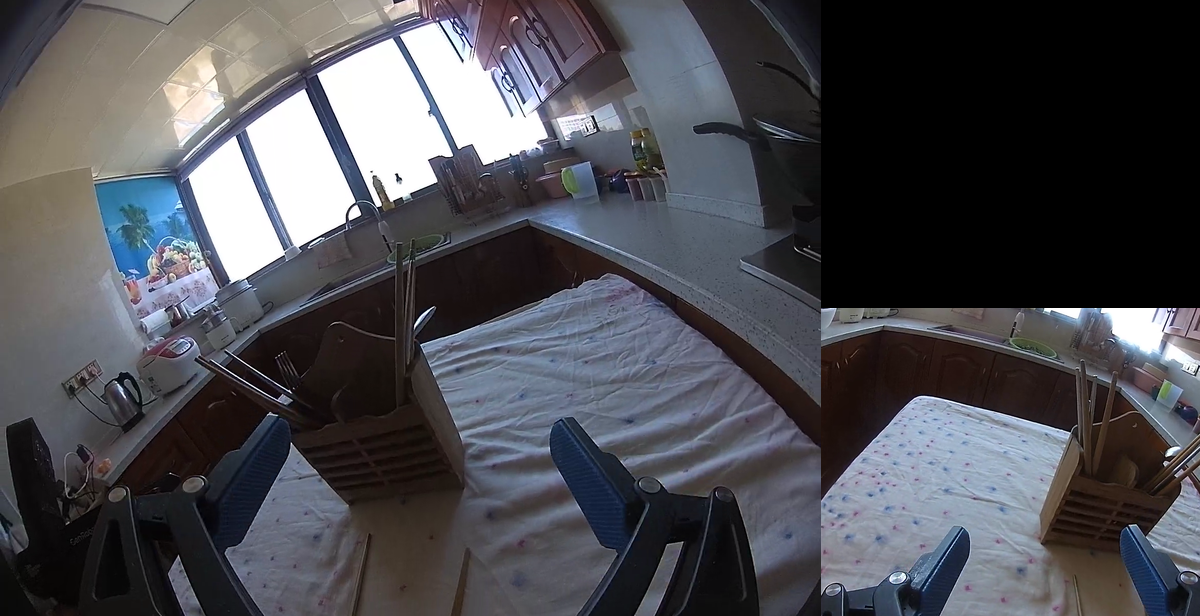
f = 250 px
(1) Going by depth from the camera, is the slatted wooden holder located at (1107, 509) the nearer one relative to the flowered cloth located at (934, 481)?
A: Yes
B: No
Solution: A
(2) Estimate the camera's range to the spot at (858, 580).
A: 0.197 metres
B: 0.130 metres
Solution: A
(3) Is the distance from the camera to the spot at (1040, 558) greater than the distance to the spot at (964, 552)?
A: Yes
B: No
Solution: A
